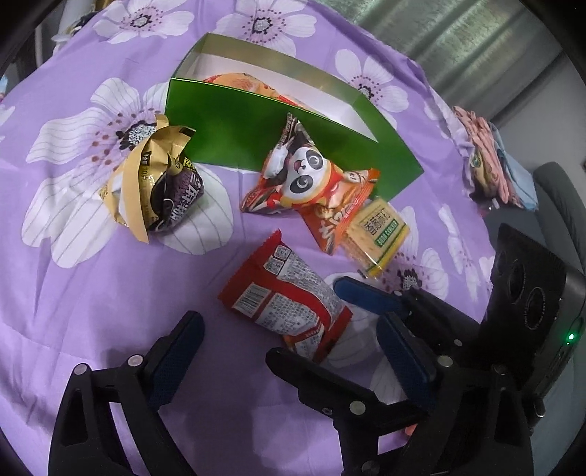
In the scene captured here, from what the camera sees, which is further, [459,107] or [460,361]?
[459,107]

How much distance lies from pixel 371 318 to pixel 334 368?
5.8 centimetres

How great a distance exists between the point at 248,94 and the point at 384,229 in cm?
17.1

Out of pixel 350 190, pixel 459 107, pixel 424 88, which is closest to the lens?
pixel 350 190

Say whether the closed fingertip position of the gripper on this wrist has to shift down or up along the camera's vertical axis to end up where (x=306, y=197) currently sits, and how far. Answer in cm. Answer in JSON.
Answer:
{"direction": "up", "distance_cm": 6.9}

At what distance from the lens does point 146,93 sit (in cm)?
16.8

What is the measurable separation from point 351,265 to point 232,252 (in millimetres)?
102

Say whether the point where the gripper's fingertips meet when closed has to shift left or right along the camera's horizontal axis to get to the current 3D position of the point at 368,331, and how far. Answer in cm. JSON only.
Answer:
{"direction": "right", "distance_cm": 6.2}

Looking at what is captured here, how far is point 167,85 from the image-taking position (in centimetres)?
19.0

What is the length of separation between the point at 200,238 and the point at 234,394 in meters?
0.096

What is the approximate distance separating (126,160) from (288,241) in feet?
0.405

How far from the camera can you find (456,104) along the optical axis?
0.803m

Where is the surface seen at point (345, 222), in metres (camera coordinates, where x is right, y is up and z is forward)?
(0.043, 0.022, 0.174)

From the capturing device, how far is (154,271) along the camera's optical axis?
112 mm

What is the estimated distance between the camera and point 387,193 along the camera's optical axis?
0.845 feet

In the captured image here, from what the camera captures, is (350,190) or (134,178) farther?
(350,190)

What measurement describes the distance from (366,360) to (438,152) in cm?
60.5

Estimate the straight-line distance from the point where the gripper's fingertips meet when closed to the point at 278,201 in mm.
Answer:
70

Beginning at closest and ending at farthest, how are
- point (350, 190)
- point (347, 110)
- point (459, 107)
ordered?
point (350, 190) < point (347, 110) < point (459, 107)

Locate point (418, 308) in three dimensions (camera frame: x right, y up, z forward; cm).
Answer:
(8.7, -4.0, 13.3)

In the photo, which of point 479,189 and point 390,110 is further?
point 479,189

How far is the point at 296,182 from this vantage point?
142 mm

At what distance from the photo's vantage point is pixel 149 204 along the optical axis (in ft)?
0.326

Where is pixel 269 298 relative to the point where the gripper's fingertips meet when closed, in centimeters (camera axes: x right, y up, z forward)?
(-1.2, 0.8, -0.8)

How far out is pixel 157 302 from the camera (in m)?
0.105

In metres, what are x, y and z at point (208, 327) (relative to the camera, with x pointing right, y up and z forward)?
(-0.045, -0.042, 0.112)

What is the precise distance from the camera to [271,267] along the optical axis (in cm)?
13.8
